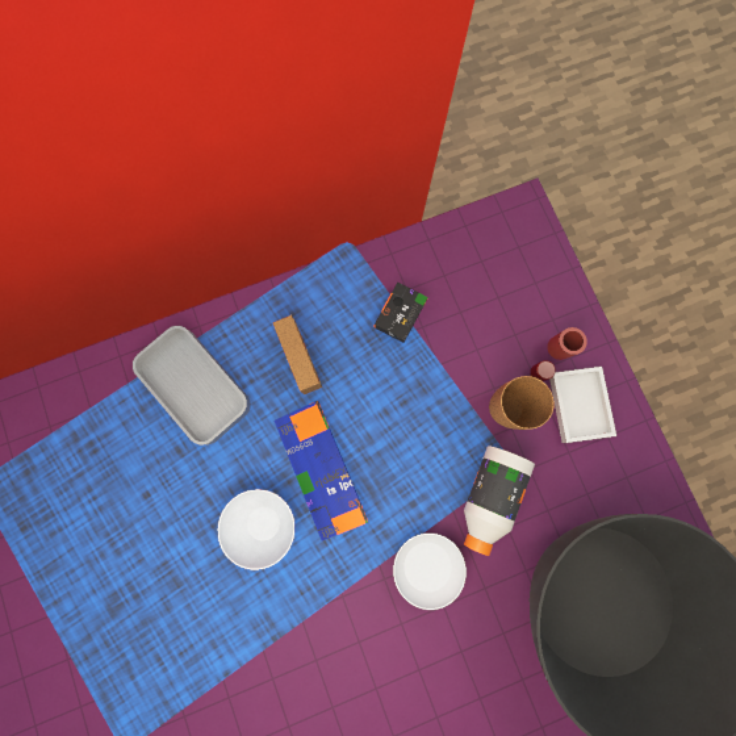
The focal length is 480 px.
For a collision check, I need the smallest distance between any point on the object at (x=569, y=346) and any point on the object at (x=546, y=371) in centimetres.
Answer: Approx. 1.5 cm.
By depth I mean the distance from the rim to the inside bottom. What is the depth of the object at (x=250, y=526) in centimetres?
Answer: Approx. 3.7 cm.
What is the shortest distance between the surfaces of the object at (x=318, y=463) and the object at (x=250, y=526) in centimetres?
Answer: Approx. 2.7 cm.
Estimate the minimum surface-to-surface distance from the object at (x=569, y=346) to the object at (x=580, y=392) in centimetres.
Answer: Approx. 1.6 cm.
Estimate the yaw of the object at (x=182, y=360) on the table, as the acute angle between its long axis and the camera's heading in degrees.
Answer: Approx. 42 degrees.
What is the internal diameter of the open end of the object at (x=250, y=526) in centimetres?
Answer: Approx. 8.3 cm.
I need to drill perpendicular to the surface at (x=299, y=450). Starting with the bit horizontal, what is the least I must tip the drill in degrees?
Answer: Approx. 76 degrees.
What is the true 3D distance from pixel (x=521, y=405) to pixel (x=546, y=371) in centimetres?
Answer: Approx. 5.2 cm.
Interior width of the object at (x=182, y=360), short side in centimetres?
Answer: Approx. 7.5 cm.
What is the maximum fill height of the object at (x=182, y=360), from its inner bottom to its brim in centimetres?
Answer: Approx. 1.7 cm.
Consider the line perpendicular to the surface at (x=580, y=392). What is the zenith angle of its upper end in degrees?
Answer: Approx. 0 degrees.
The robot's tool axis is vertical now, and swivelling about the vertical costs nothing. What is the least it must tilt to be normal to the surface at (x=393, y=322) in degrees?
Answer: Approx. 0 degrees.
